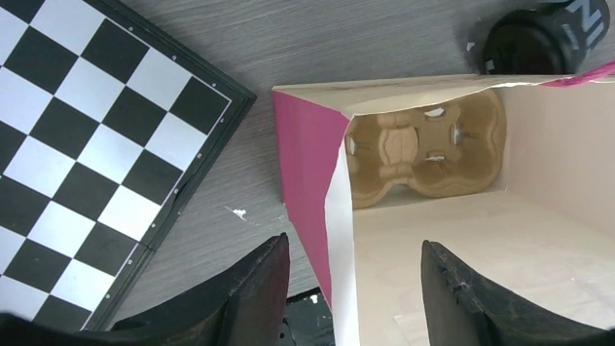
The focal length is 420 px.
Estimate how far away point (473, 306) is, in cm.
8.4
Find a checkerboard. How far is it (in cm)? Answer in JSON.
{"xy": [95, 116], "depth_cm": 32.4}
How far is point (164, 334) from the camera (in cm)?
6.3
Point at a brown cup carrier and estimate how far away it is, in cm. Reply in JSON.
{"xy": [431, 148], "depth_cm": 40.3}
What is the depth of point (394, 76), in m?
0.408
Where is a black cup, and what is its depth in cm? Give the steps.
Position in the image: (542, 40)
Endpoints: (490, 30), (606, 30)
Size in the image = 606 - 490 = 116 px
Physical size ≈ 10.1 cm
Distance from the camera = focal length * physical size / size in the image = 420 * 10.1 / 116 = 36.6 cm
